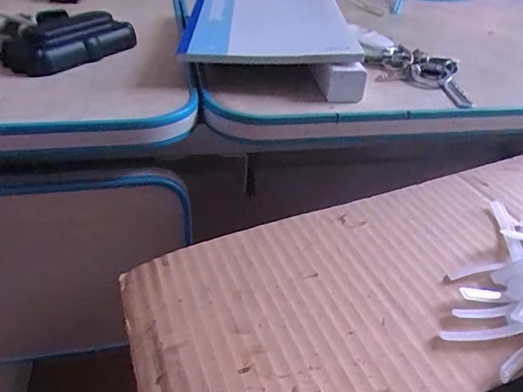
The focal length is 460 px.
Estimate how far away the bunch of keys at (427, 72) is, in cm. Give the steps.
Endpoints: (368, 62), (466, 95)
Real span ≈ 8.9 cm
Span in pixels = √((466 - 368)² + (95 - 62)²) = 103 px
Depth = focal length × real span / span in pixels = 460 × 8.9 / 103 = 39.7 cm
